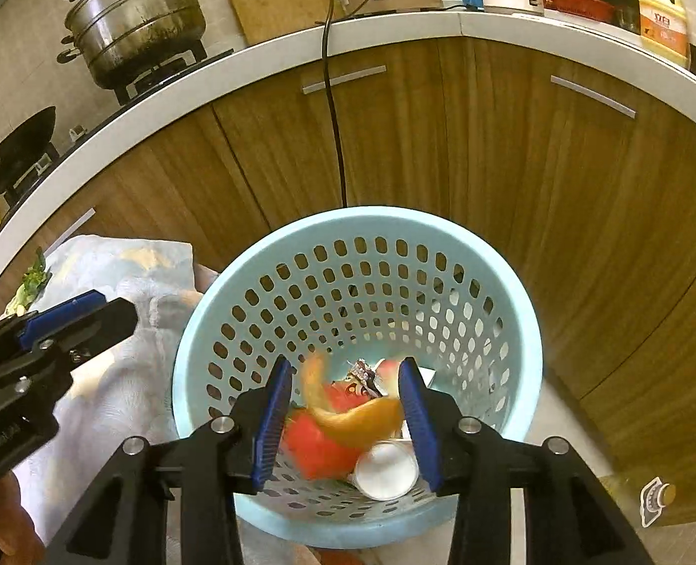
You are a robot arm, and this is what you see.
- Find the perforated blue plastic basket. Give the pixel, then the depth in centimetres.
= (348, 228), 28.9 centimeters
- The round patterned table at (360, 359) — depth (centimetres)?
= not in the image
